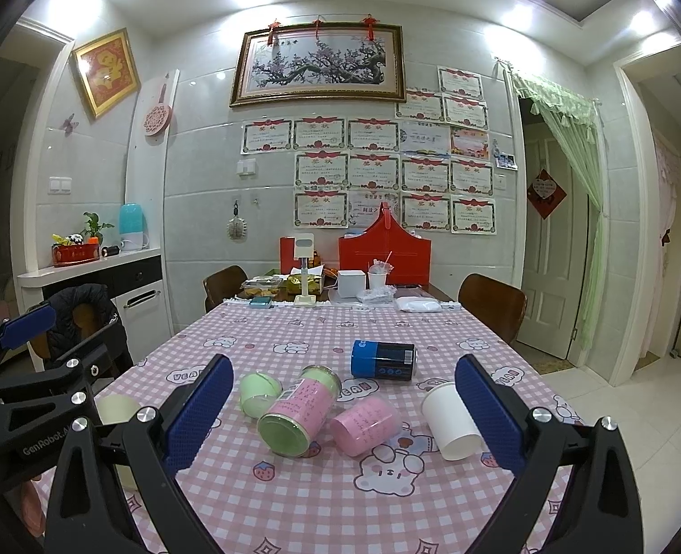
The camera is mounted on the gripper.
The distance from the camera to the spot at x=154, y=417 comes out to 6.2cm.
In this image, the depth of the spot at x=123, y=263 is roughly 109.5cm.
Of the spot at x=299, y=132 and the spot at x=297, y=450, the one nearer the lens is the spot at x=297, y=450.
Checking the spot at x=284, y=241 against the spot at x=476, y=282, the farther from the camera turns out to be the spot at x=284, y=241.
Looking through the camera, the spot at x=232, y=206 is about 139.8cm away.
